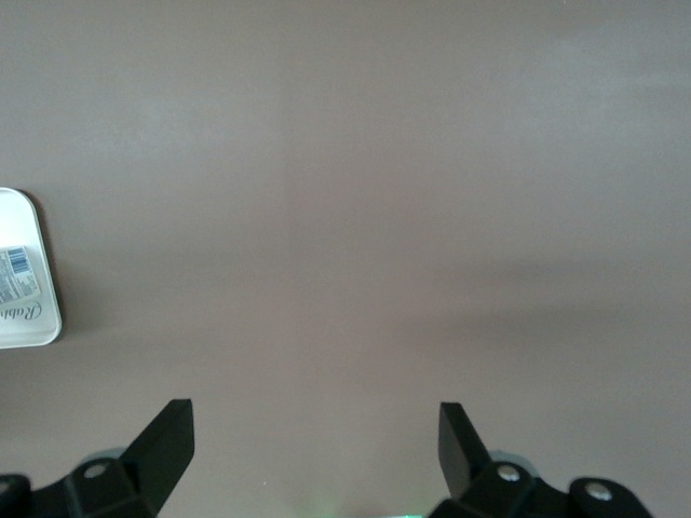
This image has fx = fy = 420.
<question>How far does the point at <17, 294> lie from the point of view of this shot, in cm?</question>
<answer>54.5 centimeters</answer>
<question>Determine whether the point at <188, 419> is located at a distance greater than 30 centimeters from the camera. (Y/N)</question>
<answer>N</answer>
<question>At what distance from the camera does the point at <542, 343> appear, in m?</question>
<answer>0.603 meters</answer>
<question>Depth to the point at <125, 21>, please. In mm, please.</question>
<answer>512 millimeters</answer>
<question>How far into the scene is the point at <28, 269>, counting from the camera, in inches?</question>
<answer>22.1 inches</answer>
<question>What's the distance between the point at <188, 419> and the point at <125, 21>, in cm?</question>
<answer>55.5 centimeters</answer>
